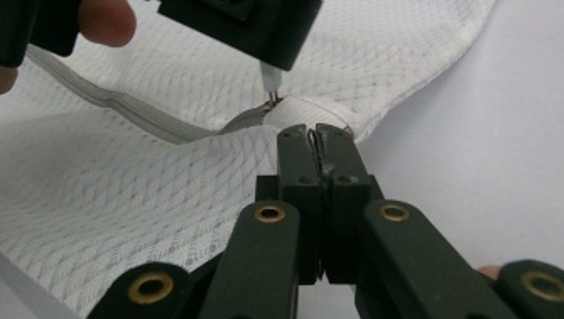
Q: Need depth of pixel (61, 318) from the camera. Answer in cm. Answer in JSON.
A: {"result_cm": 13.3}
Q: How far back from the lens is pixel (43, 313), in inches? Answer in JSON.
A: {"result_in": 5.6}
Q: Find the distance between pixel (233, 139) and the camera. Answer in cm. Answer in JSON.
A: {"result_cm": 17.4}
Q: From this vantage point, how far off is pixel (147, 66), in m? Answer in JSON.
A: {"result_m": 0.229}
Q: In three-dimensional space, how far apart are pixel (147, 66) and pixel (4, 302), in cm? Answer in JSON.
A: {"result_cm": 14.3}
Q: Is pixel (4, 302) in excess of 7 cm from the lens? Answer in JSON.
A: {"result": true}
